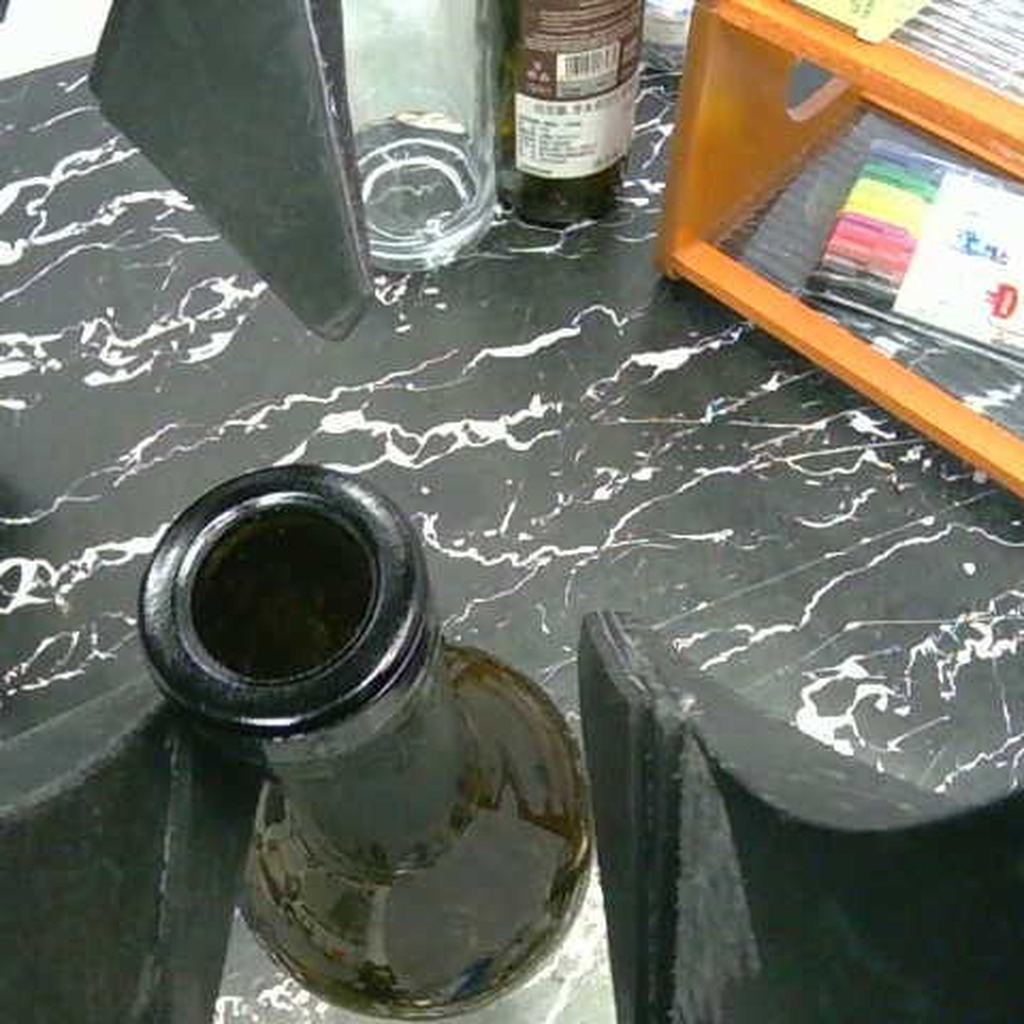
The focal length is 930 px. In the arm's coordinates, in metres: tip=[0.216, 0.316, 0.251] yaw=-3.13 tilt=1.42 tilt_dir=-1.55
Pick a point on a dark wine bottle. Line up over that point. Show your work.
Dark wine bottle: pixel (568, 84)
Where the gripper would land: (447, 697)
Offset right in the image ≈ 0.047 m
Offset up in the image ≈ 0.329 m
Image right, in the arm's axes = (cos(yaw), sin(yaw)) = (cos(-3.13), sin(-3.13)) = (-1.000, -0.012)
Image up, in the arm's axes = (-sin(yaw), cos(yaw)) = (0.012, -1.000)
Move = offset right · image right + offset up · image up = 0.047 · (-1.000, -0.012) + 0.329 · (0.012, -1.000) = (-0.043, -0.330) m
New position = tip + move = (0.216, 0.316) + (-0.043, -0.330) = (0.173, -0.014) m
Distance to move = √((-0.043)² + (-0.330)²) = 0.333 m
Lined up already (within 0.02 m)? 0.333 ≥ 0.02, so no
